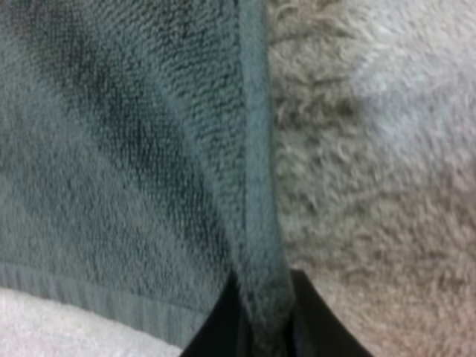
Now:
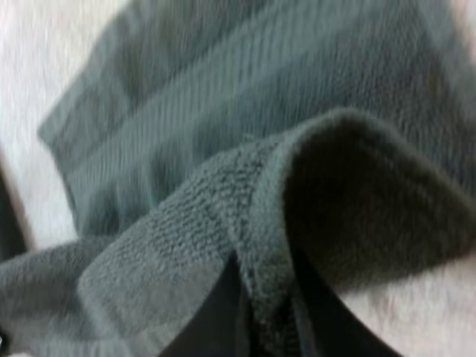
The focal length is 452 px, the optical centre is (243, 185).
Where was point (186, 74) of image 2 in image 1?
out of view
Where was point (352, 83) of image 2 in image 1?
out of view
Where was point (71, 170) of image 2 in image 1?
out of view
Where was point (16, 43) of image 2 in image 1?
out of view
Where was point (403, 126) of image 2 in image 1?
out of view
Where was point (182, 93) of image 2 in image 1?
out of view
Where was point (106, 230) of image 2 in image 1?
out of view
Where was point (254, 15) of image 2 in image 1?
out of view
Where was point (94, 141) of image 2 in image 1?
out of view
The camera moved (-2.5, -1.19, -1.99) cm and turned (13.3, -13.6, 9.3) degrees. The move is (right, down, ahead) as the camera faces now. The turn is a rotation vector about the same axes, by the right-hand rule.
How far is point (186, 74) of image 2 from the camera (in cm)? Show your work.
Match in image 1: out of view, so can't triangulate
Estimated depth ~ 22.3 cm
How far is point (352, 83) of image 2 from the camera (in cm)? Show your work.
Match in image 1: out of view, so can't triangulate
Estimated depth ~ 16.3 cm
